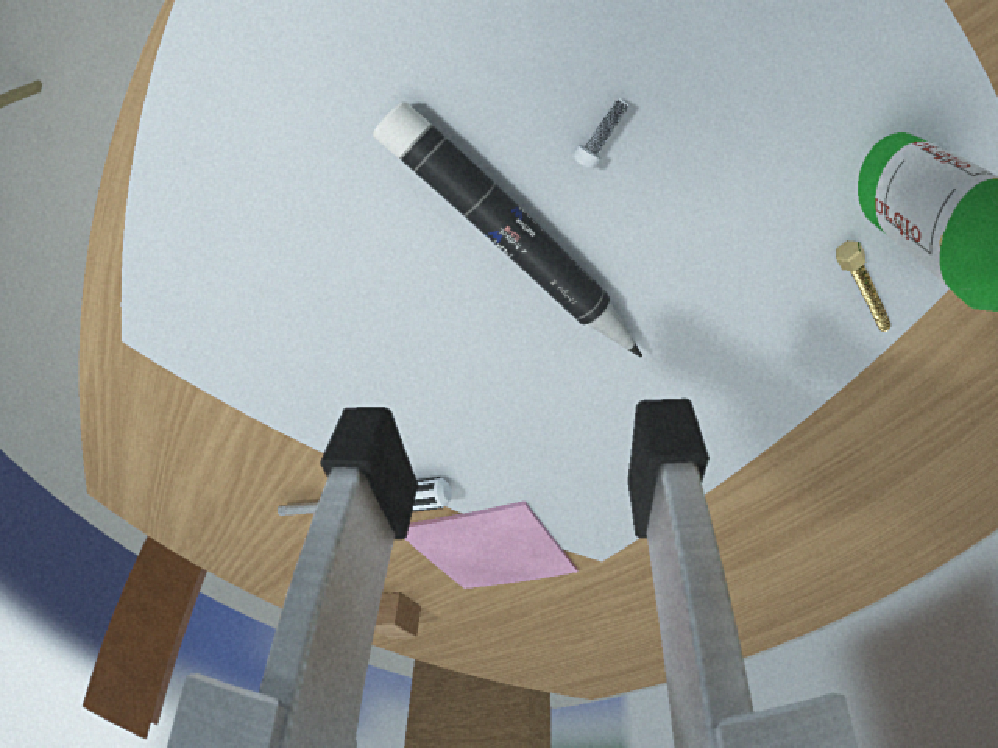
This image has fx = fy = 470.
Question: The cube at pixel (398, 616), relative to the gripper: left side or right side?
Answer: Easy: left.

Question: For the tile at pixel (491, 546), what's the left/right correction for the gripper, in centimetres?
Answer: Roughly 4.0 centimetres left for the tile at pixel (491, 546).

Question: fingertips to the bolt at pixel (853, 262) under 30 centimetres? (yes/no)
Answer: yes

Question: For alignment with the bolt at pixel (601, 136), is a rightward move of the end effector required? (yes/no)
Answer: yes

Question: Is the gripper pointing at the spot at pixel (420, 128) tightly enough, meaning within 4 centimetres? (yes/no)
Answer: no

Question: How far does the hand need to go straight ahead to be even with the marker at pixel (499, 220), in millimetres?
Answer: The marker at pixel (499, 220) is 98 millimetres ahead.

